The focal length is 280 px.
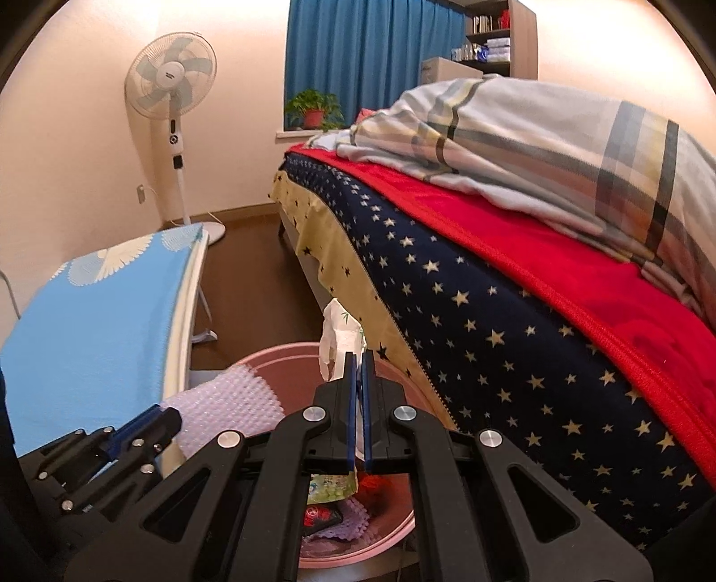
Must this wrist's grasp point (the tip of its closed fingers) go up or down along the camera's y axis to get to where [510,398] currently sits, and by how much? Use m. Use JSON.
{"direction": "down", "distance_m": 0.035}

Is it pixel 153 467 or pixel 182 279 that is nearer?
pixel 153 467

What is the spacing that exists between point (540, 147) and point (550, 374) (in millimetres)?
231

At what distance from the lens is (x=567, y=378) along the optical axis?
118mm

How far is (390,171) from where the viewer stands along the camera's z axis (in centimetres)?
41.7

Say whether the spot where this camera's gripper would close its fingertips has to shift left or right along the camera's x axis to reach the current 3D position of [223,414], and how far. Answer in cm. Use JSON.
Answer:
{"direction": "left", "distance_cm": 9.7}

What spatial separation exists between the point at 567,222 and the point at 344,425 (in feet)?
0.84

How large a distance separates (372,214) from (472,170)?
0.461ft

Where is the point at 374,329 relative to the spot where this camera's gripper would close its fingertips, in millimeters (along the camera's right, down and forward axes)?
(19, 7, 208)

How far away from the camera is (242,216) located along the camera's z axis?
1.50 m

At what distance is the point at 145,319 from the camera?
28.1 cm

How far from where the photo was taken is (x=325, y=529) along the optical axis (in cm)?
28.5

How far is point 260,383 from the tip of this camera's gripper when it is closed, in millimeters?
114

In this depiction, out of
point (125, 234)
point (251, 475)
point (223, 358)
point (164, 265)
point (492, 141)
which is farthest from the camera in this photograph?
point (125, 234)

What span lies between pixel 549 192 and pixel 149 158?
1.67 metres

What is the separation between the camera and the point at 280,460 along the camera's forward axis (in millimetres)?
58

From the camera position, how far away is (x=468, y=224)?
0.23 meters

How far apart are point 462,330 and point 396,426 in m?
0.13

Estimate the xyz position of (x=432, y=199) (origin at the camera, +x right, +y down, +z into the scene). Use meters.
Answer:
(0.084, -0.106, 0.288)

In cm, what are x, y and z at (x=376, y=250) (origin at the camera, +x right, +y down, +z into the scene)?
(1.9, -4.4, 27.2)

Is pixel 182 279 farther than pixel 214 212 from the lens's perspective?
No

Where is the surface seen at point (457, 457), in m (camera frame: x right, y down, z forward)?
(0.028, 0.046, 0.064)

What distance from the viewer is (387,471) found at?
6.6cm

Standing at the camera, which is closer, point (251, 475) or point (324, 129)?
point (251, 475)

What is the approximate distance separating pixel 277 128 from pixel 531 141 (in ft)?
4.85

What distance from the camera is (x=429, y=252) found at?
22.6 centimetres

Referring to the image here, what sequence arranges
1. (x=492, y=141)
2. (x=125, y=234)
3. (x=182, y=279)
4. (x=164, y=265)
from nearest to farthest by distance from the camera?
(x=492, y=141) < (x=182, y=279) < (x=164, y=265) < (x=125, y=234)
